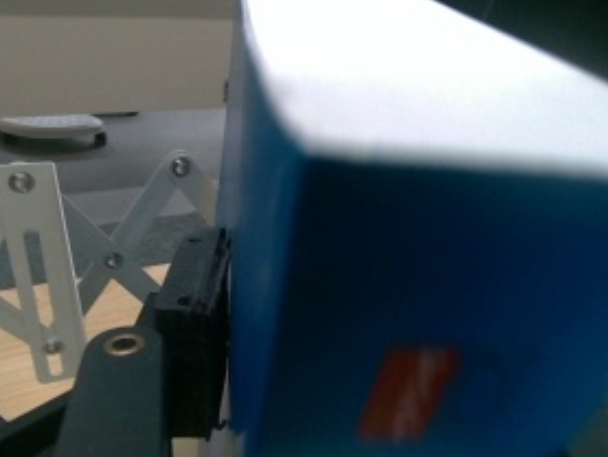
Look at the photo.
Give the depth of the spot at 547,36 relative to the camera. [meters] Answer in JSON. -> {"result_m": 1.383}
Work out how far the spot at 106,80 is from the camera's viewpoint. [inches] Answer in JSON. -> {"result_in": 50.2}
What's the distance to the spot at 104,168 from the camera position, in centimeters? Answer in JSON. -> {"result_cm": 170.3}
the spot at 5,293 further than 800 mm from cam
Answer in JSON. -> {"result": false}
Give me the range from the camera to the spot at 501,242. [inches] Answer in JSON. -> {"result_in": 1.7}
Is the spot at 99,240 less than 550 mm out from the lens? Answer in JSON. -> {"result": true}
